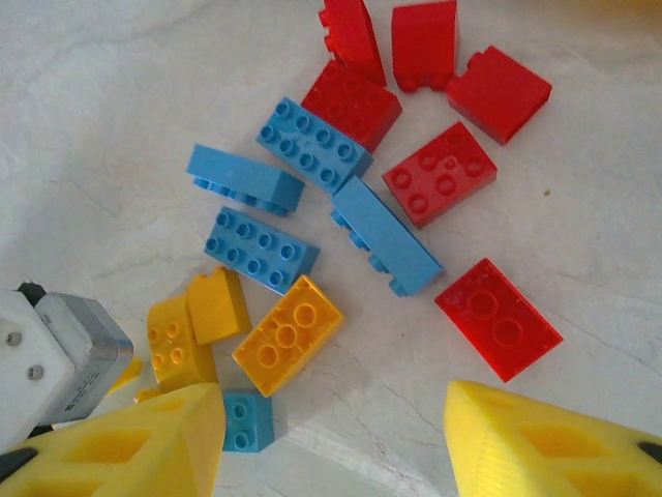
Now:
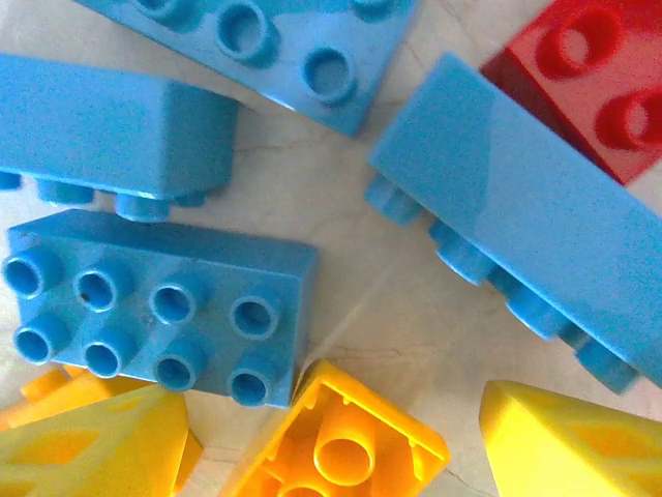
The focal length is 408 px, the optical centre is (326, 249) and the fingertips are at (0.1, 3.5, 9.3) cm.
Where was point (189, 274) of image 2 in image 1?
[272, 233]
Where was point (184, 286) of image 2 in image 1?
[270, 235]
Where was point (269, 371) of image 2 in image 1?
[285, 274]
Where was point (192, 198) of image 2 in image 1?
[281, 210]
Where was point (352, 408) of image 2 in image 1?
[311, 291]
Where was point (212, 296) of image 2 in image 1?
[276, 242]
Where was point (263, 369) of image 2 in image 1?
[283, 272]
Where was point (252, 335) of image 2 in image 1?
[284, 258]
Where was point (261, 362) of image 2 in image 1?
[283, 269]
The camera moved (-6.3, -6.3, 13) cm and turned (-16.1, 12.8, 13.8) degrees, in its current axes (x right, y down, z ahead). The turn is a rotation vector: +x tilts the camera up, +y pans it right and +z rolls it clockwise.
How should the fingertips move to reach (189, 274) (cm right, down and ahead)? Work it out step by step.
Match in image 1: (272, 233)
Lens distortion: small
Corrected for the turn = (272, 233) rotated by (16.1, -12.8, -13.8) degrees = (152, 137)
Shift in y = 137 − 274 = -137 px
Pixels from centre = 137 − 249 = -112 px
Depth = (focal length × move down − pixels from centre × move ahead) / shift = (408 × (-6.3) − (-112) × 13) / (-137) = (-2570.4 − (-1456)) / (-137) = -1114.4 / (-137) = 8.1 cm
Right of the camera = (x − centre x) × depth / focal length = (189 − 326) × 8.1 / 408 = -2.7 cm
Down from the camera = (y − centre y) × depth / focal length = (274 − 249) × 8.1 / 408 = 0.5 cm
Offset = (right, down, depth) − fingertips = (-2.7, 0.5, 8.1) − (0.1, 3.5, 9.3) = (-2.8, -3.0, -1.2) cm
Between the fingers? no
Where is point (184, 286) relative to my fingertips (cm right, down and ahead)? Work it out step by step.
Match in image 1: (270, 235)
Lens distortion: small
Corrected for the turn = (270, 235) rotated by (16.1, -12.8, -13.8) degrees = (151, 140)
Shift in y = 140 − 286 = -146 px
Pixels from centre = 140 − 249 = -109 px
Depth = (focal length × move down − pixels from centre × move ahead) / shift = (408 × (-6.3) − (-109) × 13) / (-146) = (-2570.4 − (-1417)) / (-146) = -1153.4 / (-146) = 7.9 cm
Right of the camera = (x − centre x) × depth / focal length = (184 − 326) × 7.9 / 408 = -2.7 cm
Down from the camera = (y − centre y) × depth / focal length = (286 − 249) × 7.9 / 408 = 0.7 cm
Offset = (right, down, depth) − fingertips = (-2.7, 0.7, 7.9) − (0.1, 3.5, 9.3) = (-2.8, -2.8, -1.4) cm
Between the fingers? no
